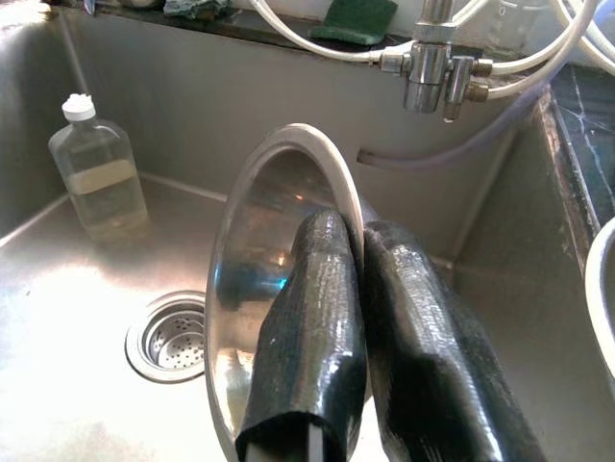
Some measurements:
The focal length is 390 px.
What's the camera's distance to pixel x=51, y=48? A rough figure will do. 46 centimeters
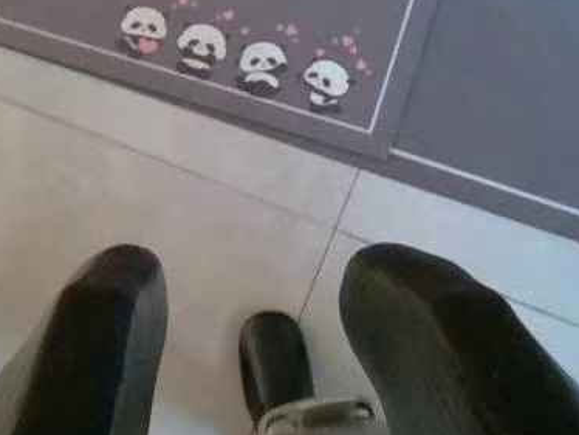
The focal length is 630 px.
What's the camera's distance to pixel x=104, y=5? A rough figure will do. 64 centimeters
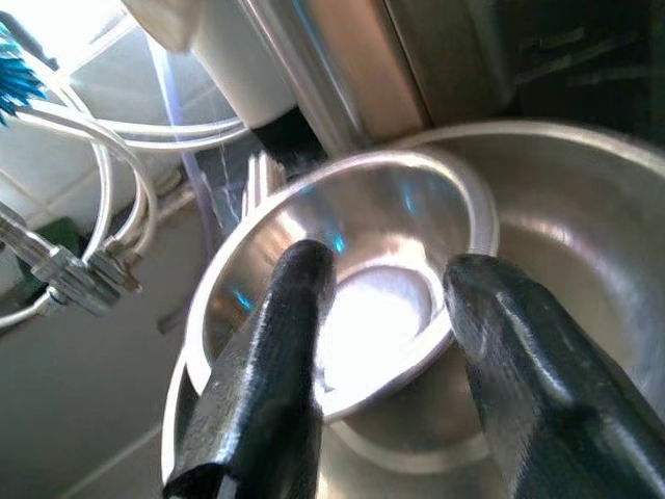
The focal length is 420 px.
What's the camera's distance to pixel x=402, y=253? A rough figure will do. 18 centimeters
